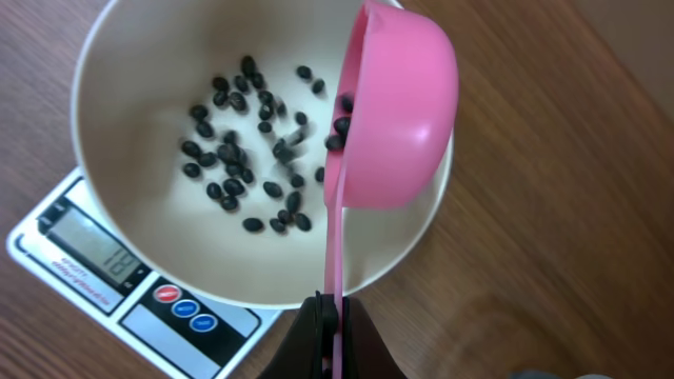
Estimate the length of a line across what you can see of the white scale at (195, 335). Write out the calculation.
True span ~ 15.2 cm
Opposite edges: (33, 209), (243, 356)
Apparent span = sqrt((243 - 33)**2 + (356 - 209)**2) = 256 px
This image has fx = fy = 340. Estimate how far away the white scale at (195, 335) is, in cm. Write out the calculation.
Distance from the camera = focal length * true span / apparent span = 340 * 15.2 / 256 = 20.2 cm
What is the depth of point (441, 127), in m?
0.10
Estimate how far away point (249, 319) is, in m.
0.22
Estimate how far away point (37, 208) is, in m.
0.20
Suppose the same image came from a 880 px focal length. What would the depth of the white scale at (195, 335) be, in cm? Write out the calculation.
Distance from the camera = focal length * true span / apparent span = 880 * 15.2 / 256 = 52.2 cm
